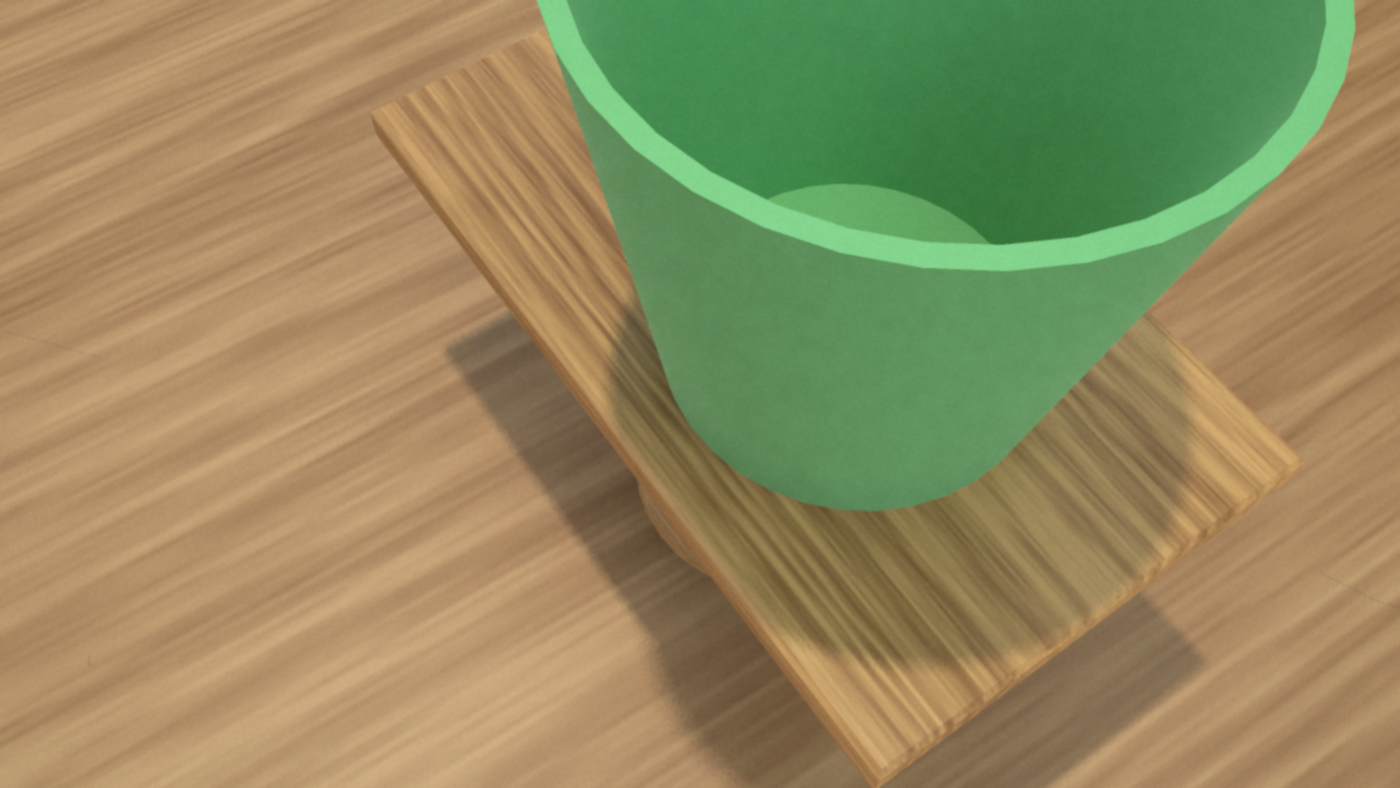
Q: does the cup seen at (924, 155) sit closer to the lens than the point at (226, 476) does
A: yes
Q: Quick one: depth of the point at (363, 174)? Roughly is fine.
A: 32 cm
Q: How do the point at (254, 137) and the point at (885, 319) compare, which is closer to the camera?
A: the point at (885, 319)
